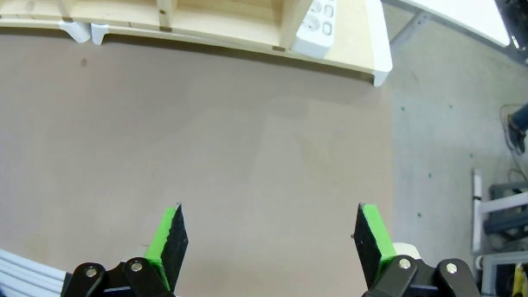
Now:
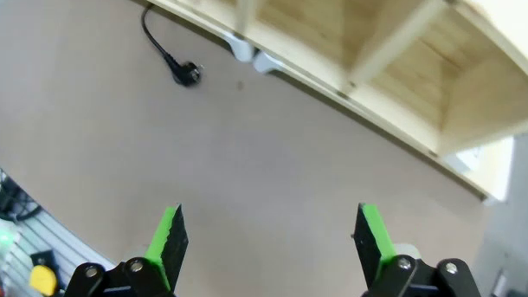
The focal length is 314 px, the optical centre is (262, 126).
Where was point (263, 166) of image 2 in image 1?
[119, 121]
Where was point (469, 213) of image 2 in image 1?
[363, 100]
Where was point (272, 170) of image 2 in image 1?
[128, 122]
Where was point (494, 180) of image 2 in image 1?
[372, 51]
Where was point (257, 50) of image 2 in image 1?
[90, 26]
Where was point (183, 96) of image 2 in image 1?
[41, 90]
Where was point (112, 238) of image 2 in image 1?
[16, 235]
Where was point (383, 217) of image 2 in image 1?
[257, 130]
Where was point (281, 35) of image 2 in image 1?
[100, 3]
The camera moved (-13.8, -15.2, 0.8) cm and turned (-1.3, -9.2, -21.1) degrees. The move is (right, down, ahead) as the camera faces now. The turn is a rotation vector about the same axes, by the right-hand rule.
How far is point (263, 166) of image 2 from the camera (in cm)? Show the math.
In image 1: (119, 121)
Lens distortion: too large to triangulate
Depth ≈ 49.8 cm
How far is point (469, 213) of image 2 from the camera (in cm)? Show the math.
In image 1: (363, 100)
Lens distortion: too large to triangulate
Depth ≈ 53.0 cm
